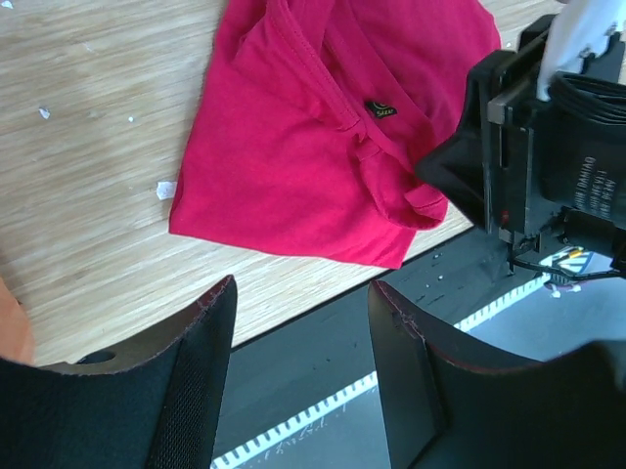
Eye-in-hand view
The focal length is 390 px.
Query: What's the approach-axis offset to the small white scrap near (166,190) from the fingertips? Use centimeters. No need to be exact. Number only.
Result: 11
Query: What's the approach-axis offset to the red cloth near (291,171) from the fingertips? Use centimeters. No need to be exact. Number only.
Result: 14
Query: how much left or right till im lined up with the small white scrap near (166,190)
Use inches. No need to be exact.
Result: left by 4
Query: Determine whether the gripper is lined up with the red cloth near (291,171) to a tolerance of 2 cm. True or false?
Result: False.
